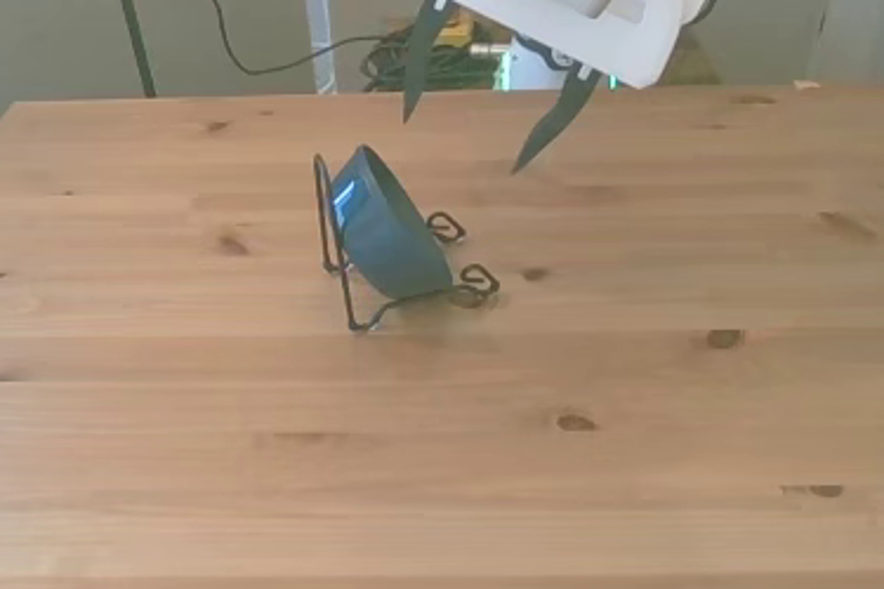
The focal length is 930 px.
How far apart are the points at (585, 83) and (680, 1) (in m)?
0.083
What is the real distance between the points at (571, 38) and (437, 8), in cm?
9.4
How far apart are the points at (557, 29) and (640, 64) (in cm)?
5.9
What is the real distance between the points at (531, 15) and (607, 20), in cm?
4.9
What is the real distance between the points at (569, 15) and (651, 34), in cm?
5.5
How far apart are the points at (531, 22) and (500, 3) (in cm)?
2.4
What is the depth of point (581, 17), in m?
0.608
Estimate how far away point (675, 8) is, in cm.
59.3
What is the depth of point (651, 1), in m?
0.595
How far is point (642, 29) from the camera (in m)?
0.603
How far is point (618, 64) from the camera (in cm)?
61.4
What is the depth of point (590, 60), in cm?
61.8
